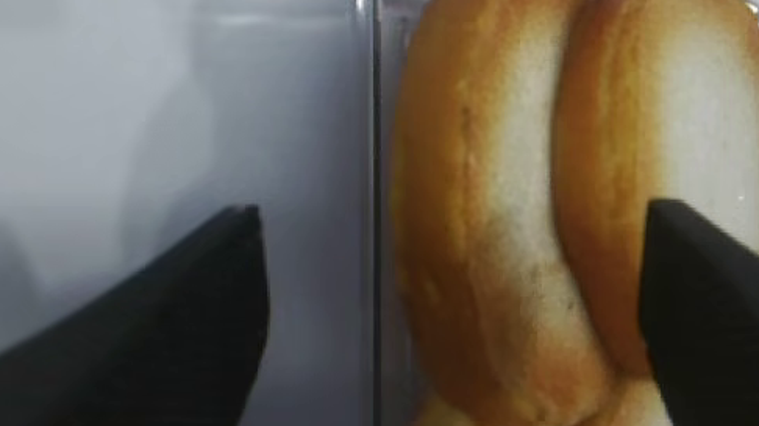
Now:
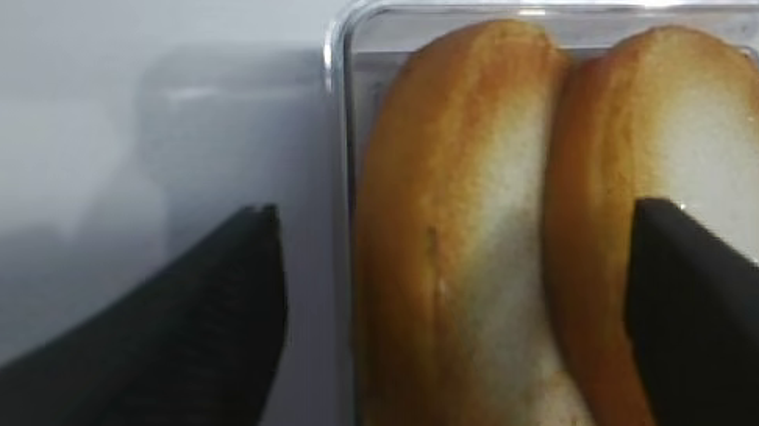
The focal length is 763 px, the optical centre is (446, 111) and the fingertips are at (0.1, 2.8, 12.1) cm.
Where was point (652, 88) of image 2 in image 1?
[658, 17]
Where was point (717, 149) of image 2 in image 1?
[714, 81]
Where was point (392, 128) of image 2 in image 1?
[434, 23]
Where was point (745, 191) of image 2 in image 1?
[737, 124]
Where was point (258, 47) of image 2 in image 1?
out of view
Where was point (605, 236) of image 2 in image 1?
[609, 140]
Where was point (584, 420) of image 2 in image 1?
[579, 307]
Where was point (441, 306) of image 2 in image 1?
[469, 175]
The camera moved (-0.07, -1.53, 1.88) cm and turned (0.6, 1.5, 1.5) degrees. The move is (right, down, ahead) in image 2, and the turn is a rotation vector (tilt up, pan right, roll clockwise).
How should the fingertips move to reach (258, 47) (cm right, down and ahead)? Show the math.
Same point in image 1: out of view, so can't triangulate
Depth by eye ≈ 17.3 cm
Right of the camera = (x − centre x) × depth / focal length = (258 − 446) × 17.3 / 763 = -4.3 cm
Down from the camera = (y − centre y) × depth / focal length = (47 − 111) × 17.3 / 763 = -1.5 cm
From the fingertips = (right, down, depth) − fingertips = (-4.3, -1.5, 17.3) − (0.1, 2.8, 12.1) = (-4.4, -4.3, 5.2) cm
Between the fingers? no
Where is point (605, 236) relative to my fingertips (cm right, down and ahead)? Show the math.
Same point in image 1: (609, 140)
Lens distortion: small
Without the rotation = (609, 140) rotated by (-0.6, -1.5, -1.5) degrees = (589, 144)
Shift in y = 144 − 236 = -92 px
Pixels from centre = 144 − 111 = 33 px
Depth = (focal length × move down − pixels from centre × move ahead) / shift = (763 × (-1.53) − 33 × 1.88) / (-92) = (-1167.39 − 62.04) / (-92) = -1229.43 / (-92) = 13.4 cm
Right of the camera = (x − centre x) × depth / focal length = (605 − 446) × 13.4 / 763 = 2.8 cm
Down from the camera = (y − centre y) × depth / focal length = (236 − 111) × 13.4 / 763 = 2.2 cm
From the fingertips = (right, down, depth) − fingertips = (2.8, 2.2, 13.4) − (0.1, 2.8, 12.1) = (2.7, -0.6, 1.3) cm
Between the fingers? maybe
